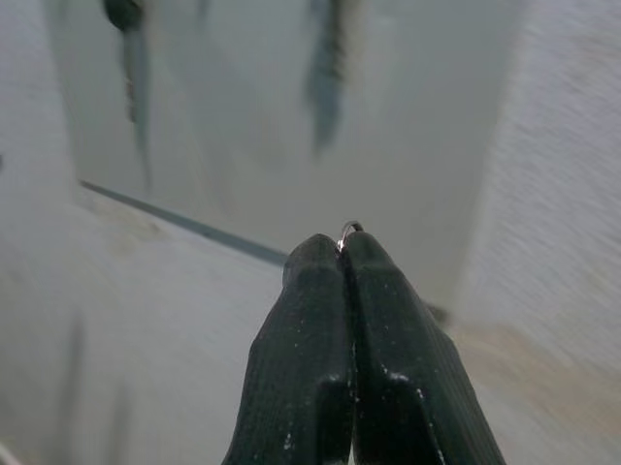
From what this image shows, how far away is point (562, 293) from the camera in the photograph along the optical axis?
0.144 metres

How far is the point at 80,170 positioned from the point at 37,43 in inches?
3.67

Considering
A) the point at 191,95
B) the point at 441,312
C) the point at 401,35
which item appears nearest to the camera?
the point at 401,35

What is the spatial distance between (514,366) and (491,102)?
0.108m

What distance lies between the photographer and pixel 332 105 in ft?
0.542

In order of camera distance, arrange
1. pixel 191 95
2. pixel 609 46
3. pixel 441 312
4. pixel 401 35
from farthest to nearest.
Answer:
pixel 191 95, pixel 441 312, pixel 401 35, pixel 609 46

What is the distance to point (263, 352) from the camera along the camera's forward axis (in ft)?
0.205

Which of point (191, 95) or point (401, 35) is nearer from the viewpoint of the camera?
point (401, 35)

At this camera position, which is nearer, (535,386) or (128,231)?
(535,386)

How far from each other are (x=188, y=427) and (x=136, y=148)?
25.2 centimetres

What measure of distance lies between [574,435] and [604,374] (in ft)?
0.108

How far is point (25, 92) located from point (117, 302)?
0.192 m

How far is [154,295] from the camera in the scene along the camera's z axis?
0.315 m

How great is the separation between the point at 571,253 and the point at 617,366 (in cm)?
4.5

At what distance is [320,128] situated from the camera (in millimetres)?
172

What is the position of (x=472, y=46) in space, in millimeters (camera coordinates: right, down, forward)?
(55, -61, 132)

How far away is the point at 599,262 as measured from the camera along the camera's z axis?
0.439ft

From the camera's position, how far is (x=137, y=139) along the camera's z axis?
252 millimetres

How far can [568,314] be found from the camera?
0.145 metres

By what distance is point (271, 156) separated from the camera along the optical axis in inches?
7.60

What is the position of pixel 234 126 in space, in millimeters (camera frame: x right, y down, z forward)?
(-37, -51, 200)

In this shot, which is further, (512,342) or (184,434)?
(184,434)

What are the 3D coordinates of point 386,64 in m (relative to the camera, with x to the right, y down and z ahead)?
(0.030, -0.061, 0.148)
